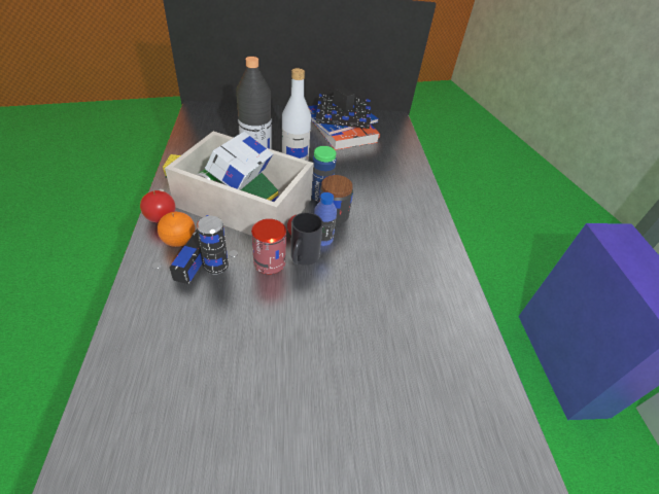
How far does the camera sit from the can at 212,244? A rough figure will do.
838 millimeters from the camera.
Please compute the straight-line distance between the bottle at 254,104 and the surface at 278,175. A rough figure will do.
The distance is about 189 millimeters.
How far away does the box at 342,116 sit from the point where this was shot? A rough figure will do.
Somewhere near 1311 millimeters.
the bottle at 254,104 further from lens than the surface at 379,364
yep
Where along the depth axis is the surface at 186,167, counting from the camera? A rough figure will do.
Roughly 1026 millimeters from the viewpoint.
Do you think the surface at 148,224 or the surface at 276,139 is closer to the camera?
The surface at 148,224 is closest.
